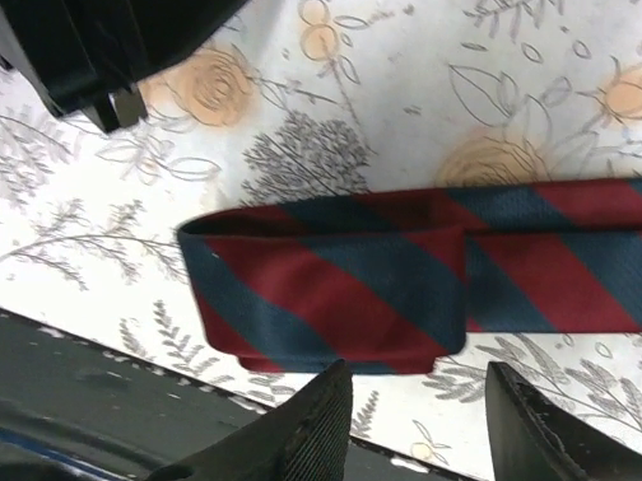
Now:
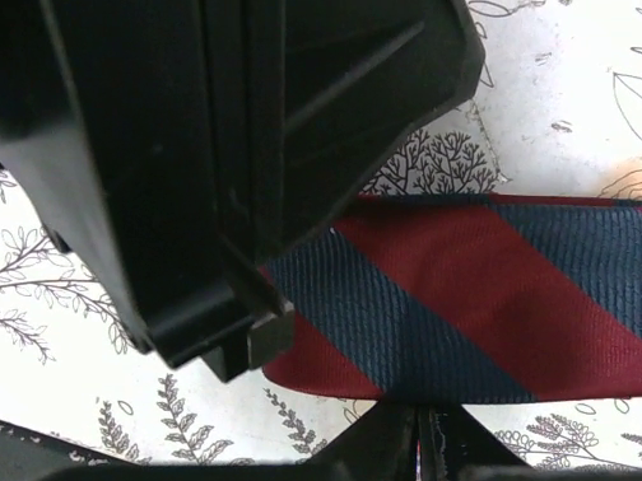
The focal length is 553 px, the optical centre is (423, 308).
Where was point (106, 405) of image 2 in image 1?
[123, 320]
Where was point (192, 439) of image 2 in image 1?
[179, 344]
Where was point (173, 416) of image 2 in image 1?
[165, 328]
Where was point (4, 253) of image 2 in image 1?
[50, 218]
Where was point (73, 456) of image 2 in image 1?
[106, 354]
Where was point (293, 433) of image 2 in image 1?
hidden
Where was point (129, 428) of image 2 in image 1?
[138, 336]
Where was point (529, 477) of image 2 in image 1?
on the gripper
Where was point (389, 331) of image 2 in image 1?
moved
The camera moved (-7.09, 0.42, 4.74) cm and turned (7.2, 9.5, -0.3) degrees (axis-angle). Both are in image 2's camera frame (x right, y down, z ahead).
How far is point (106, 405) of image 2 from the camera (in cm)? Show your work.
Match in image 1: (123, 320)
Lens distortion: small
With the camera's turn undone = (123, 320) rotated by (-7.2, -9.5, 0.3) degrees = (-14, 394)
Parallax in x = -14 - 106 = -120 px
Pixels from centre = -14 - 423 = -437 px
Depth = (focal length * move right - pixels from centre * move ahead) / parallax = (553 * (-7.09) - (-437) * 4.74) / (-120) = (-3920.77 - (-2071.38)) / (-120) = -1849.39 / (-120) = 15.4 cm
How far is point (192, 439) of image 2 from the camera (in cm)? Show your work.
Match in image 1: (179, 344)
Lens distortion: small
With the camera's turn undone = (179, 344) rotated by (-7.2, -9.5, 0.3) degrees = (54, 420)
Parallax in x = 54 - 192 = -138 px
Pixels from centre = 54 - 423 = -369 px
Depth = (focal length * move right - pixels from centre * move ahead) / parallax = (553 * (-7.09) - (-369) * 4.74) / (-138) = (-3920.77 - (-1749.06)) / (-138) = -2171.71 / (-138) = 15.7 cm
